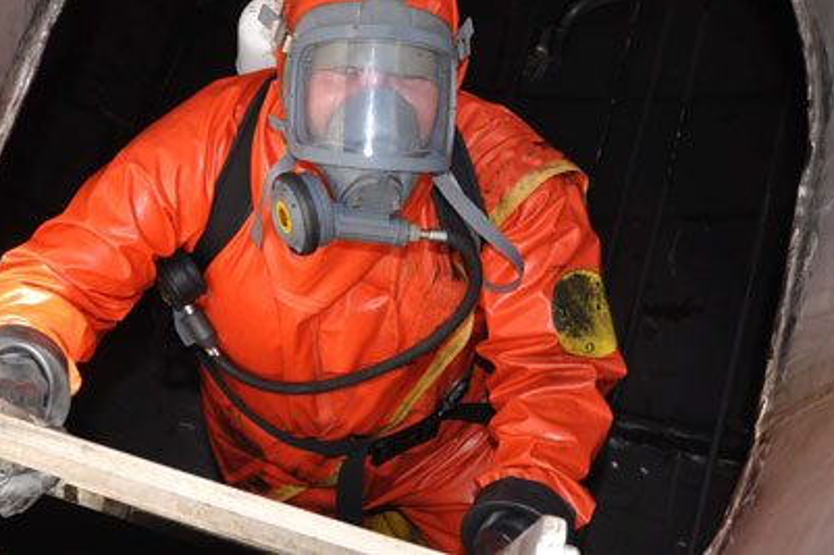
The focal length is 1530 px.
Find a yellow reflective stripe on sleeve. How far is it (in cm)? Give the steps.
Position in the image: (531, 188)
Opposite edges: (489, 213), (577, 165)
Apparent span = √((577 − 489)² + (213 − 165)²) = 100 px
True span ≈ 12.0 cm
Distance from the camera = focal length × true span / apparent span = 1530 × 12.0 / 100 = 183.6 cm
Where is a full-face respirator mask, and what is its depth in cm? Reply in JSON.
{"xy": [371, 121], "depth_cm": 165.2}
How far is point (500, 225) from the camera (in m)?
1.864
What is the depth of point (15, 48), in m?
1.912
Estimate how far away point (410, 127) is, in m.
1.666
